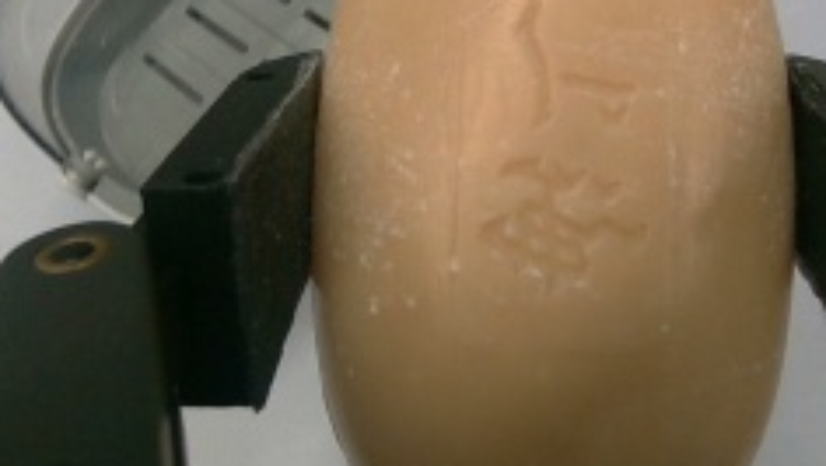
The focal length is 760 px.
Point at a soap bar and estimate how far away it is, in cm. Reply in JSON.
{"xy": [554, 169], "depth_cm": 8.2}
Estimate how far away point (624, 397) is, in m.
0.080
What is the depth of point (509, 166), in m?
0.082
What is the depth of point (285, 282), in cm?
8.7
